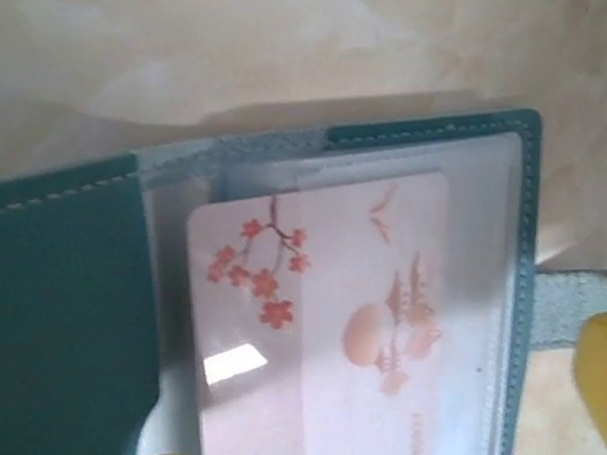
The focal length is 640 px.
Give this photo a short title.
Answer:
Open wallet on a pale surface
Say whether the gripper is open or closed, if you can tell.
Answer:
Can't tell from this view
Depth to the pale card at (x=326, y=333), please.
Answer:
Close to 116 millimeters.
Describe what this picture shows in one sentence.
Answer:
An open teal card holder with stitched edges lies on a pale surface, with a pale pink card decorated with red blossoms inside its clear sleeve.
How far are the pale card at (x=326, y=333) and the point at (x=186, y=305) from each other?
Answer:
About 29 millimeters apart.
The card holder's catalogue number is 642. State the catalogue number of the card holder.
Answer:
642
